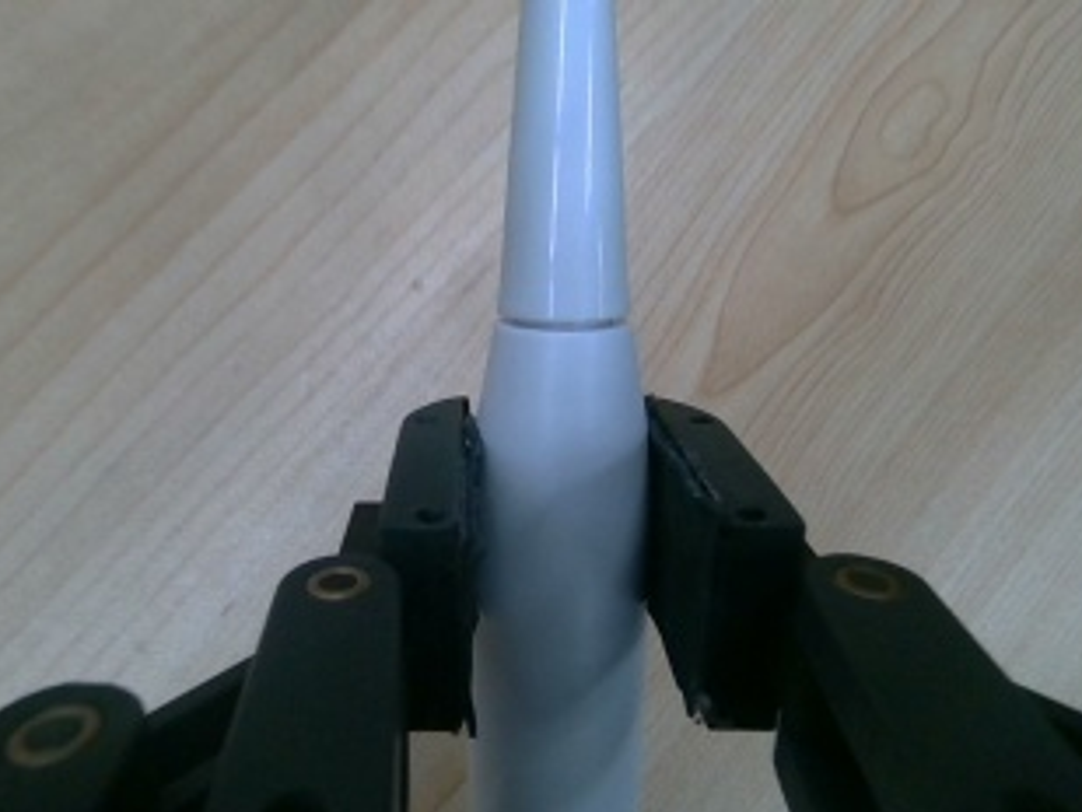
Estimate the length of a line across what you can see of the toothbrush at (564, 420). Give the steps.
True size ≈ 2.0 cm
Endpoints: (477, 419), (642, 421)
Size in pixels = sqrt((642 - 477)^2 + (421 - 419)^2) = 165 px
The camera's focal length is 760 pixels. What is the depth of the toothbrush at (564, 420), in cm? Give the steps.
Depth = focal length * true size / size in pixels = 760 * 2.0 / 165 = 9.2 cm
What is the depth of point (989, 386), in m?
0.173
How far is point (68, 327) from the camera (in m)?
0.163
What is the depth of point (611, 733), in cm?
9.7
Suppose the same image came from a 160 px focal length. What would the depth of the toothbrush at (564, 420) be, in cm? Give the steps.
Depth = focal length * true size / size in pixels = 160 * 2.0 / 165 = 1.9 cm
